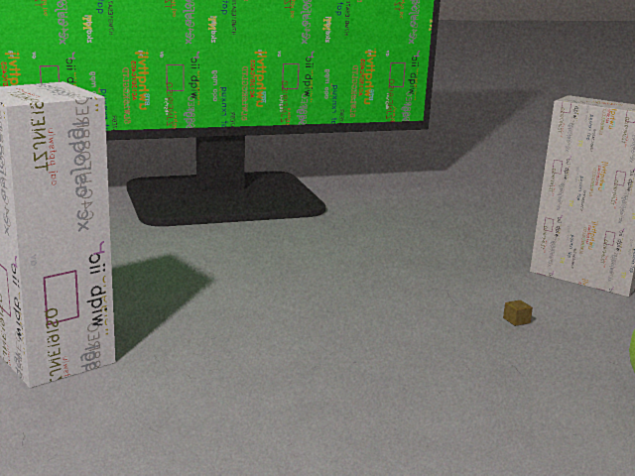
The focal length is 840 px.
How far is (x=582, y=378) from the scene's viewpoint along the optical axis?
25.24 inches

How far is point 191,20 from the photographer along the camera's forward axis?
930mm

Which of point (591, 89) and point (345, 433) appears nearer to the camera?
point (345, 433)

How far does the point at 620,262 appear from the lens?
788mm

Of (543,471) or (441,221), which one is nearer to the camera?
(543,471)

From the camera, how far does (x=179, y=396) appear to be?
587mm

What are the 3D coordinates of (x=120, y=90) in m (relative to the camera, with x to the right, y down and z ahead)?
(-0.220, -0.165, 0.931)

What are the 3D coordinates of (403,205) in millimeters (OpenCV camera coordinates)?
(105, -40, 1030)

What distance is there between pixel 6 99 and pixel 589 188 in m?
0.520

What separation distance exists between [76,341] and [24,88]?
0.598ft

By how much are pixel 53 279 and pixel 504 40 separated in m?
2.466

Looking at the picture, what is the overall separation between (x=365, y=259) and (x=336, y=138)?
0.534m

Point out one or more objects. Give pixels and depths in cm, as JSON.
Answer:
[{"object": "box", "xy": [599, 192], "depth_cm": 78.2}, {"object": "monitor", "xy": [222, 82], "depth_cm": 96.5}, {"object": "block", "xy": [517, 312], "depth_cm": 71.6}]

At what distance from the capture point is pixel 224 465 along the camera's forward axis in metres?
0.514

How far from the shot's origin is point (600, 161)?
2.538ft

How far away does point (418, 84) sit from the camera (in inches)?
41.17

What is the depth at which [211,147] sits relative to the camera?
39.28 inches
